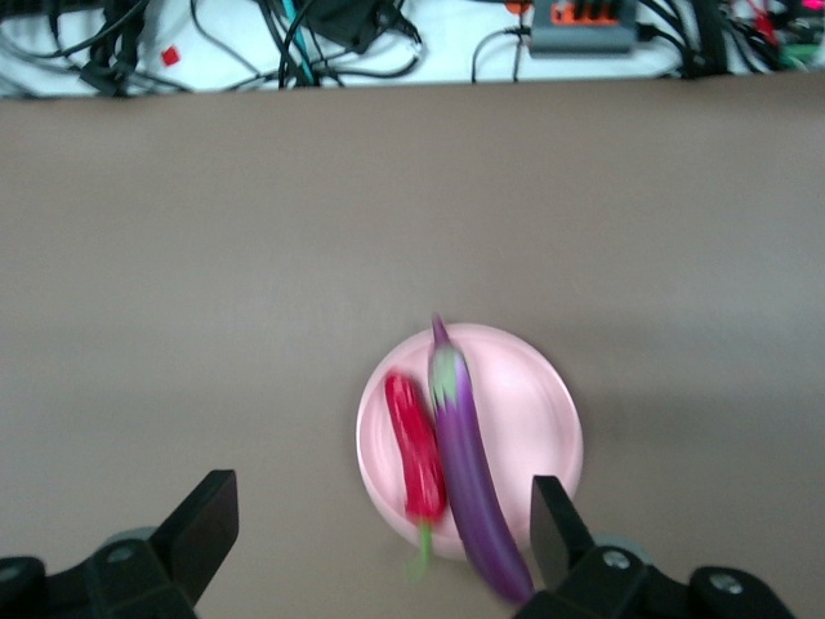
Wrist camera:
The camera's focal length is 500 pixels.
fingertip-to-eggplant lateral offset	55 millimetres to the right
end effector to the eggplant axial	238 millimetres
